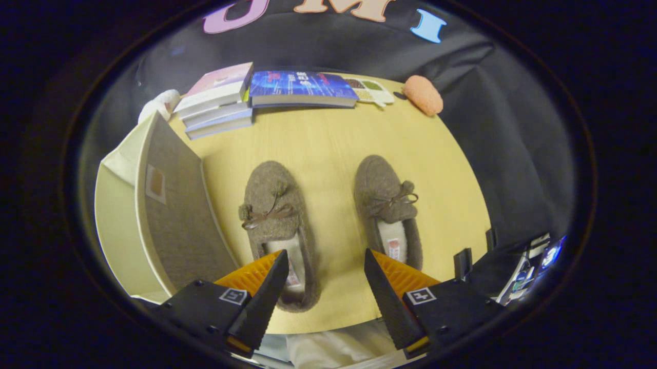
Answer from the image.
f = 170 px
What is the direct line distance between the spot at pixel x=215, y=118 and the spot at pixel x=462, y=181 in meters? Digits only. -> 0.635
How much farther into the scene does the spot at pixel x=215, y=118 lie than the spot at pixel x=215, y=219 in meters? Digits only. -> 0.043
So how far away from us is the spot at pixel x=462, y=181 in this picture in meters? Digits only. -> 0.369
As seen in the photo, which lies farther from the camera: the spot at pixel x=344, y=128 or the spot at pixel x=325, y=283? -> spot at pixel x=344, y=128
